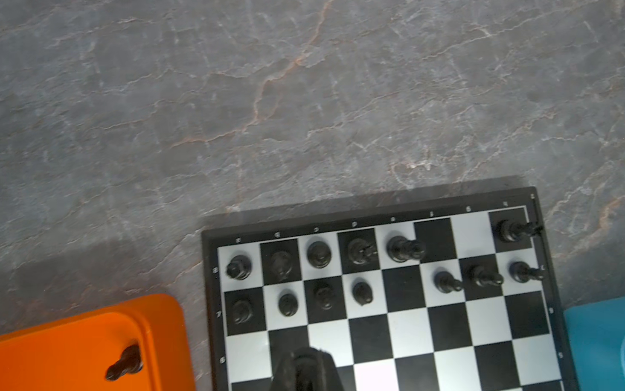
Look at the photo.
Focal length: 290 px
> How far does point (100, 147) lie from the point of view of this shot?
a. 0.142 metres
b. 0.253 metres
b.
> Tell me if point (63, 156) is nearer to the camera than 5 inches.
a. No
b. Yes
a.
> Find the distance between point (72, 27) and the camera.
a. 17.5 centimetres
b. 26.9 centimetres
b.
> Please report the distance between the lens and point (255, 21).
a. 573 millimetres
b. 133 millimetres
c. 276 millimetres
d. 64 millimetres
c.
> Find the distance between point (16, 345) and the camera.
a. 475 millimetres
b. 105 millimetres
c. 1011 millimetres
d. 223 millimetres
d.
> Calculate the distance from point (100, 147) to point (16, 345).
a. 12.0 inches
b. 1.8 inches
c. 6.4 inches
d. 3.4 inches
c.
